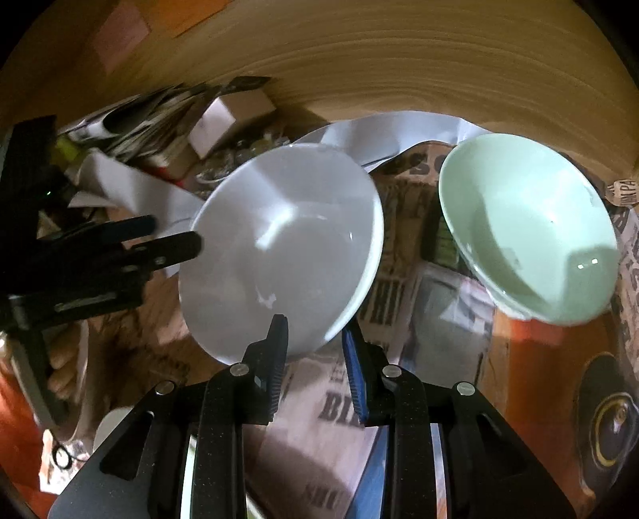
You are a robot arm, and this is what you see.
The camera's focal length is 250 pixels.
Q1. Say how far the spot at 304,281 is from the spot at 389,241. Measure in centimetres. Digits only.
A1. 7.1

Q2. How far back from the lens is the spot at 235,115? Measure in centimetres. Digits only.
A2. 19.1

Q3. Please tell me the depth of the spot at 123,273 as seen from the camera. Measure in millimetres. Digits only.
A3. 96

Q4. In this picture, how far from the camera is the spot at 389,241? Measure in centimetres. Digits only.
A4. 17.8

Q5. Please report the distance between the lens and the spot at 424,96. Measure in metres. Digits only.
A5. 0.174

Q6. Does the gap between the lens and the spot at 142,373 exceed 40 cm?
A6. No

